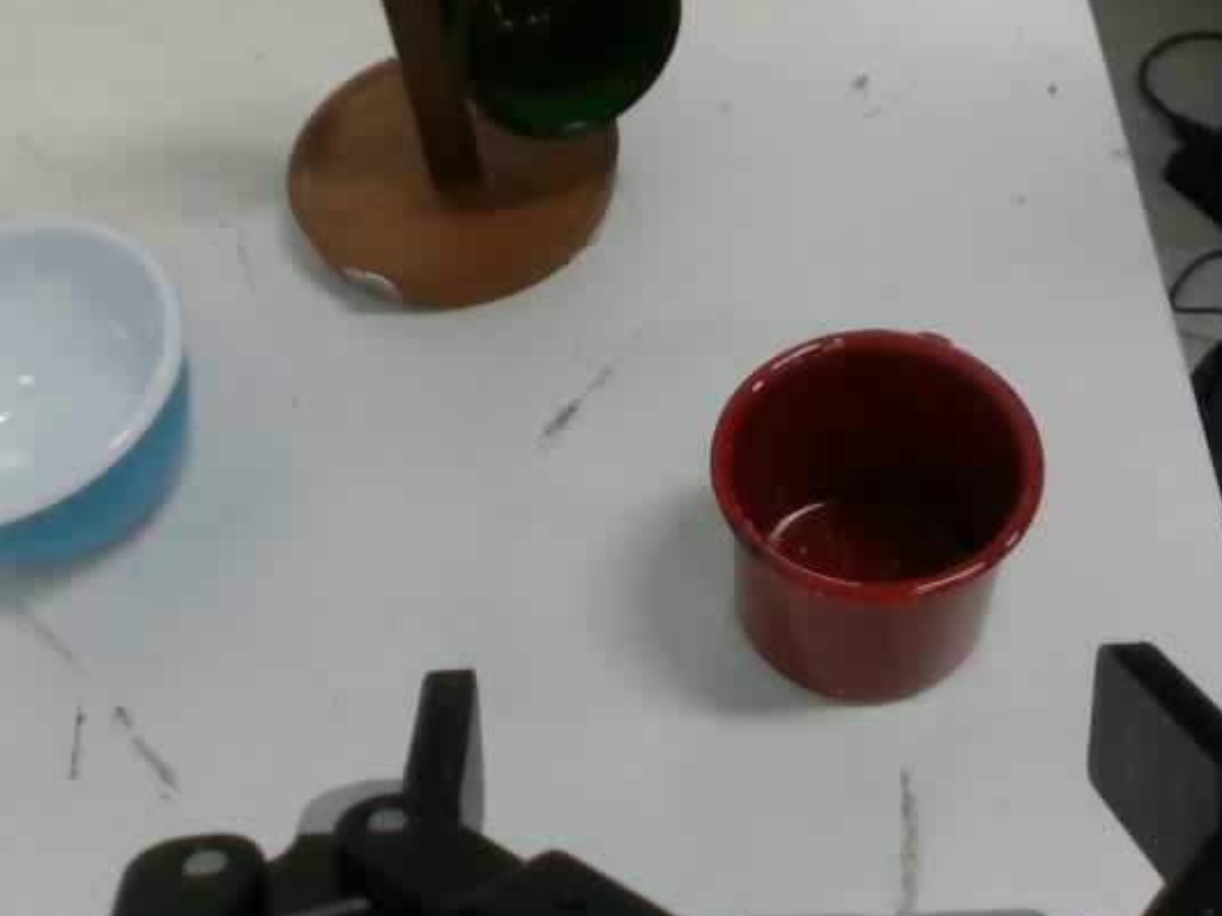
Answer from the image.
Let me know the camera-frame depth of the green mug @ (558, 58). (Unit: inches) About 21.4in.
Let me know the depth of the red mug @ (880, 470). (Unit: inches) About 18.8in.
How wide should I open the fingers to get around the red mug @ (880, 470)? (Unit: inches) About 3.4in.
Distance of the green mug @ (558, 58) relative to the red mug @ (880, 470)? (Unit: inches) About 8.2in.
